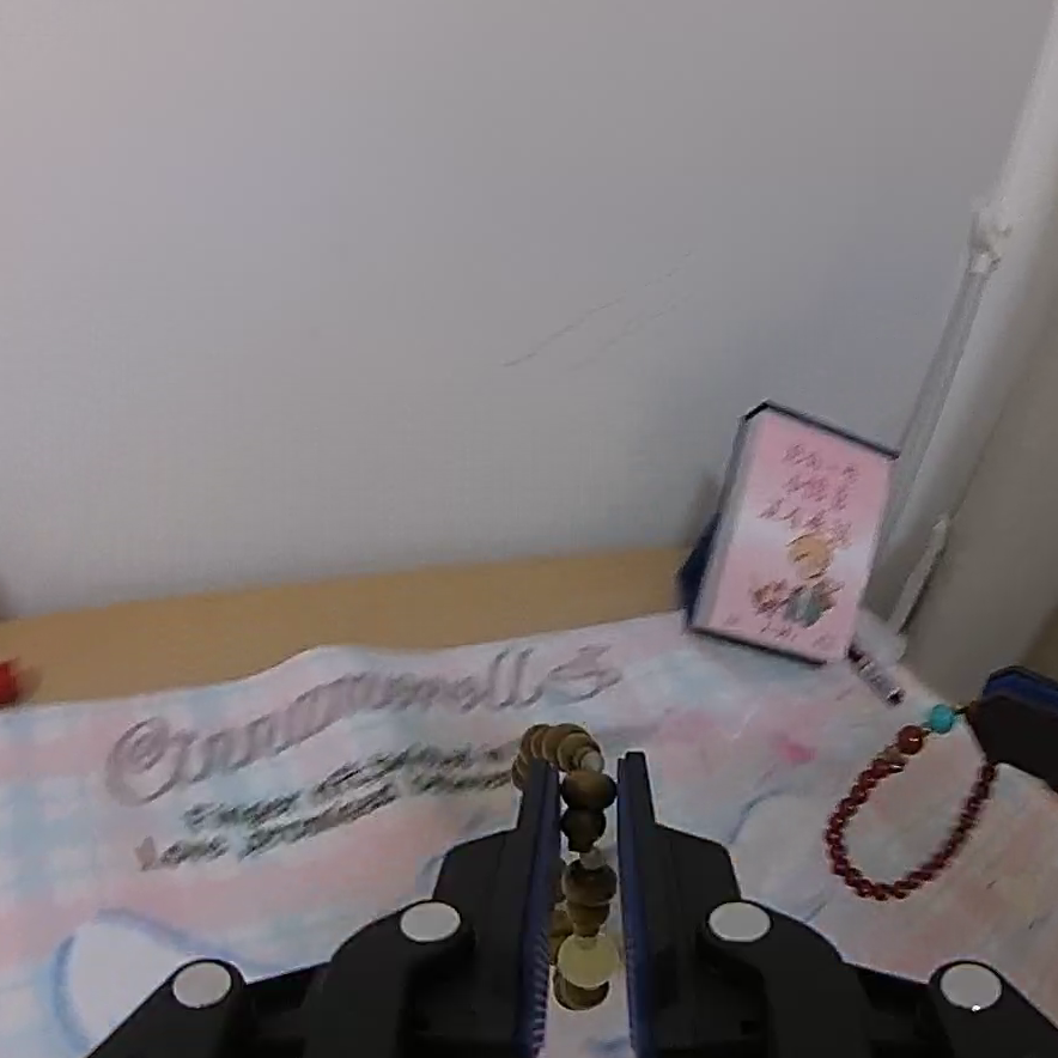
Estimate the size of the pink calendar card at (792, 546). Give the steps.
Physical size: about 15.3 cm
Endpoints: (765, 647), (825, 425)
Size in the image = sqrt((825 - 765)^2 + (647 - 425)^2) = 230 px
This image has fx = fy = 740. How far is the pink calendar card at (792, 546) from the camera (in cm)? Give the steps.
Distance = focal length * physical size / size in the image = 740 * 15.3 / 230 = 49.2 cm
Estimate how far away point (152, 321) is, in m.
0.29
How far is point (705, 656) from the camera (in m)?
0.47
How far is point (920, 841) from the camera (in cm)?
37.9
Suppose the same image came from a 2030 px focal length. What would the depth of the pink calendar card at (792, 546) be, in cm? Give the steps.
Distance = focal length * physical size / size in the image = 2030 * 15.3 / 230 = 135.0 cm
